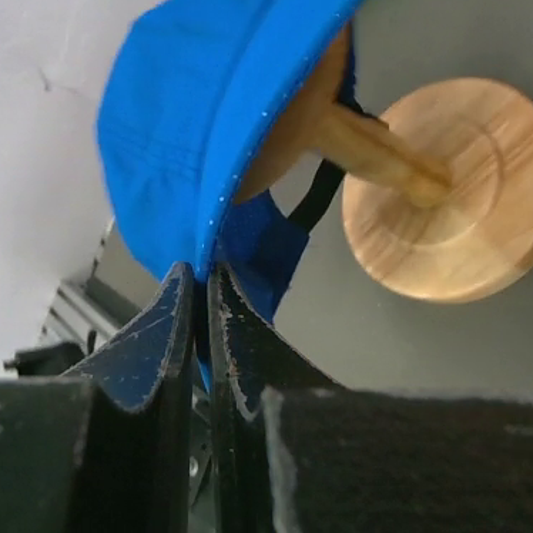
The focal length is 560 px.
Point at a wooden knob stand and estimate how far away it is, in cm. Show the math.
Pixel: (461, 193)
Edge pixels: (365, 267), (474, 79)
Size in the image = sqrt((474 - 365)^2 + (267 - 79)^2) = 217 px
Real size ≈ 14.9 cm
Distance from the camera = focal length * real size / size in the image = 560 * 14.9 / 217 = 38.5 cm
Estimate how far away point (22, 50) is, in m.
0.723
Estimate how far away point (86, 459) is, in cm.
3.1
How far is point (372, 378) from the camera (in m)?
0.395
